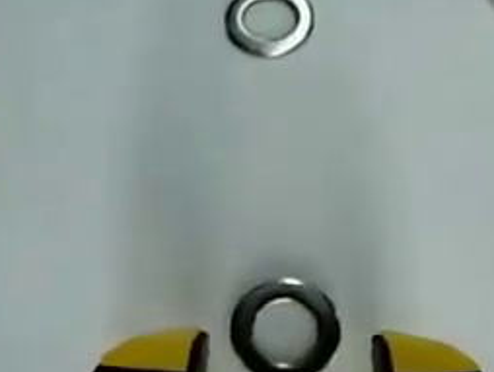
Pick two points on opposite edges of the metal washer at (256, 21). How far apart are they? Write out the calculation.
True size ≈ 3.4 cm
Endpoints: (226, 21), (312, 21)
Size in pixels = 312 − 226 = 86 px
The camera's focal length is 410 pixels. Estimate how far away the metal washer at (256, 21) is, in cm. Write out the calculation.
Depth = focal length × true size / size in pixels = 410 × 3.4 / 86 = 16.2 cm
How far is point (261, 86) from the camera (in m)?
0.15
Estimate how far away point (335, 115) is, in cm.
14.6
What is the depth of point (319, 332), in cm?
12.4
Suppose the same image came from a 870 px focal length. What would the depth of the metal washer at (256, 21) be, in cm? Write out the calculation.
Depth = focal length × true size / size in pixels = 870 × 3.4 / 86 = 34.4 cm
